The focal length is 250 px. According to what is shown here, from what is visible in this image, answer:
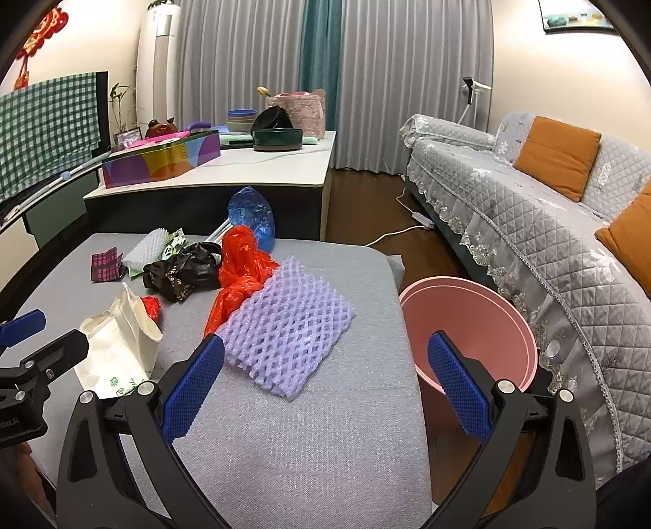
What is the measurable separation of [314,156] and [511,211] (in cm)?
55.8

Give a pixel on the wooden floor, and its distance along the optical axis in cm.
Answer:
(366, 204), 145.6 cm

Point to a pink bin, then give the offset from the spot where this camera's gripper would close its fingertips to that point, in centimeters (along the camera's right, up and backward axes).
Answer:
(468,326), offset (27.4, -7.7, -28.8)

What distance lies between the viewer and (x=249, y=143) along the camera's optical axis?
27.41 inches

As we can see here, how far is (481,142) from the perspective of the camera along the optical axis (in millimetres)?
1383

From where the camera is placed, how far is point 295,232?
408mm

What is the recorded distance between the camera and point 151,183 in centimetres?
38.7

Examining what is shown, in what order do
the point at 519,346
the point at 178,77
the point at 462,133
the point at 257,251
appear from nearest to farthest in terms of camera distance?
the point at 257,251
the point at 519,346
the point at 462,133
the point at 178,77

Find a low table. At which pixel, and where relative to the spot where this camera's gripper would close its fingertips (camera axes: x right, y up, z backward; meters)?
[244,171], offset (-0.151, 0.214, -0.293)

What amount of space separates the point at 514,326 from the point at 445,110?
7.130ft

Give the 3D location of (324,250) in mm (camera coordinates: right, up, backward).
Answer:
(-1, 26, -392)

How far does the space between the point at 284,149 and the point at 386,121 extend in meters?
1.674

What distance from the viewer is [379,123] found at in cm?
186.0

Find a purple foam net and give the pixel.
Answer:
[285, 330]

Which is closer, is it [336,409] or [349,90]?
[336,409]

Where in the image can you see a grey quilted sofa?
(549, 228)

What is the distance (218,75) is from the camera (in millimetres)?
1588

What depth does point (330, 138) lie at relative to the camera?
3.119ft

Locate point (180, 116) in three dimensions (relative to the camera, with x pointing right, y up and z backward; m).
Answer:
(-1.358, 1.414, -1.745)

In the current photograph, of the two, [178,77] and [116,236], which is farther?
[178,77]

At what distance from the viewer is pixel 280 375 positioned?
196 millimetres

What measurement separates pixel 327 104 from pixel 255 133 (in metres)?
1.525
